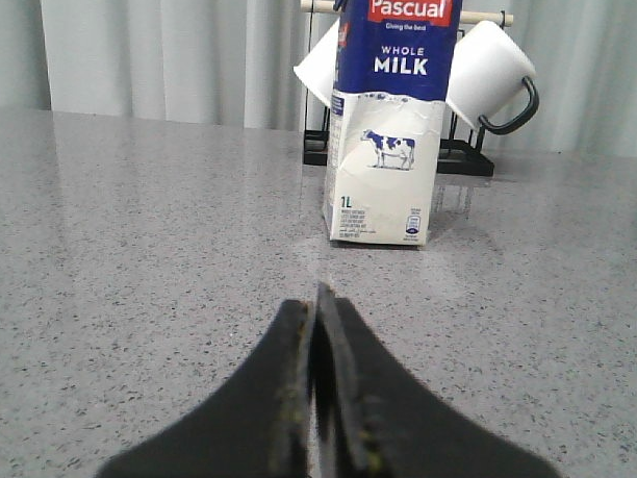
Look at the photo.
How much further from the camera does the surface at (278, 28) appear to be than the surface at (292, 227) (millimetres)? Looks like 306 mm.
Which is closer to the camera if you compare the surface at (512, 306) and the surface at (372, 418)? Closer: the surface at (372, 418)
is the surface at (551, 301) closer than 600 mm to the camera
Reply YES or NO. YES
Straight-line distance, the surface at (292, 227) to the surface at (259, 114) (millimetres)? ~390 mm
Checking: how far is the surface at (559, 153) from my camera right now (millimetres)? Close to 749 mm.
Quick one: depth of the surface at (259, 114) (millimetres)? 755 mm, roughly.
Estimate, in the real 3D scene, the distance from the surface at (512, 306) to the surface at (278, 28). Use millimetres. The distance is about 555 mm.
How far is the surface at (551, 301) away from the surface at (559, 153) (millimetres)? I get 492 mm.
